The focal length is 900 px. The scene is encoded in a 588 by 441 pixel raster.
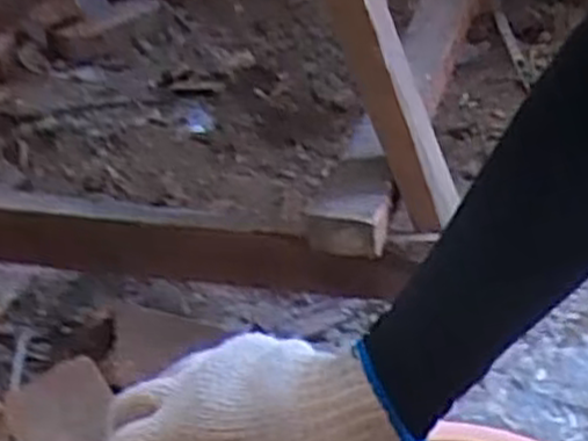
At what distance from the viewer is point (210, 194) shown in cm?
123.8

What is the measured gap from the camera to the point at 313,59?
141.0cm

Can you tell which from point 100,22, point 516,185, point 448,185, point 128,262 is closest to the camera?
point 516,185

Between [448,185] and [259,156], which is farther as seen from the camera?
[259,156]

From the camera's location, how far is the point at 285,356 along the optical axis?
0.45 metres

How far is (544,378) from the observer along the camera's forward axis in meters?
0.72

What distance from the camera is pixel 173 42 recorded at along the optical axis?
154.3cm

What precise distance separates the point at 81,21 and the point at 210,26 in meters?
0.21

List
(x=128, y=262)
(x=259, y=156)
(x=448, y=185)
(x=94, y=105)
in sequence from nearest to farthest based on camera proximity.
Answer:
(x=448, y=185) < (x=128, y=262) < (x=259, y=156) < (x=94, y=105)

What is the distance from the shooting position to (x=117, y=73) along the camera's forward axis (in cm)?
149.6

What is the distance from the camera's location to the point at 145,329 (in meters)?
0.95

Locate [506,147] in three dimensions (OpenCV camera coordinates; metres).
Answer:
(0.099, -0.034, 0.417)

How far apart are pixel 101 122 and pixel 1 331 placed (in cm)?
41.3

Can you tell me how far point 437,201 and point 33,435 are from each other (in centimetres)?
41.7

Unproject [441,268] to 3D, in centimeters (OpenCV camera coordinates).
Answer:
(7.3, 2.4, 44.3)

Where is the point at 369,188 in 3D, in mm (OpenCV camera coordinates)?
(64, -27, 766)

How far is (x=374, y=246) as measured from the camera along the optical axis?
0.74 m

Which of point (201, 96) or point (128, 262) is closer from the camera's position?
point (128, 262)

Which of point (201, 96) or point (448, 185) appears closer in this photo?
point (448, 185)

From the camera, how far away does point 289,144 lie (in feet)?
4.19

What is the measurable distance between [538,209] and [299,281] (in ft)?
1.33

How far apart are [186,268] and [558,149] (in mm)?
505

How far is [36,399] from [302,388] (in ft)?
1.67
